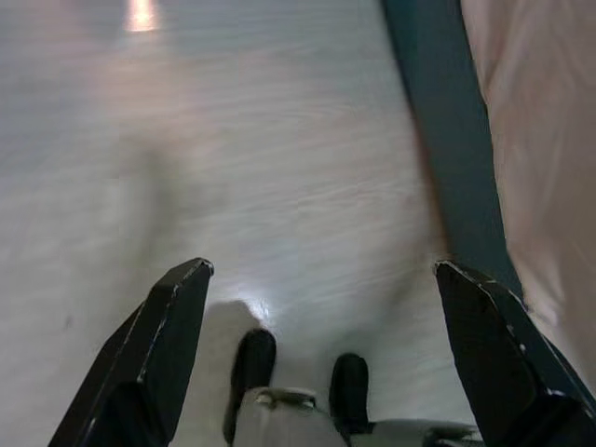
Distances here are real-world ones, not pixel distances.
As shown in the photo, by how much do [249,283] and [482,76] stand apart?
0.487m

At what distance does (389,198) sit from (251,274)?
31.0cm

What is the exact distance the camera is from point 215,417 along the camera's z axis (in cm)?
61.1

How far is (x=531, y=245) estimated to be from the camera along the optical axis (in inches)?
21.25

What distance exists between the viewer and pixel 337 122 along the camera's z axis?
2.535 feet

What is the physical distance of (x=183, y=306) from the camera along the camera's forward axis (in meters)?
0.088

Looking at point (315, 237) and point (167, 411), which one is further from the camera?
point (315, 237)

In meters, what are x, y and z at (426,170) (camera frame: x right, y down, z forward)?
(0.256, -0.114, 0.794)

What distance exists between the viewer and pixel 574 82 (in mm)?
439

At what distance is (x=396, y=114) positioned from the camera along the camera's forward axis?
798 millimetres

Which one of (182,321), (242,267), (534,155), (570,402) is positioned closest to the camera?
(570,402)

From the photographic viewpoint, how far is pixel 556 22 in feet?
1.452

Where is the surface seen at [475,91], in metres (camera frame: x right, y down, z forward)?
(0.272, -0.212, 0.602)

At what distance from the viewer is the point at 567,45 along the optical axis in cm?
43.6

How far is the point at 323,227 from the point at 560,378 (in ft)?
2.079

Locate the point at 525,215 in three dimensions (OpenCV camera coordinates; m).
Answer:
(0.312, -0.015, 0.535)

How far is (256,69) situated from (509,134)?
496 millimetres

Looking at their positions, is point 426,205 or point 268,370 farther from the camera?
point 426,205

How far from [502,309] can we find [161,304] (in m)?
0.071

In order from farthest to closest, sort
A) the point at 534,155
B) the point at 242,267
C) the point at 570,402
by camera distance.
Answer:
the point at 242,267
the point at 534,155
the point at 570,402

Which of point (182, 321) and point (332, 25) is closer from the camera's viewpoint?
point (182, 321)

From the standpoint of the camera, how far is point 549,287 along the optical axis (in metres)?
0.530

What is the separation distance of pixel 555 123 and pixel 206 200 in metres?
0.521
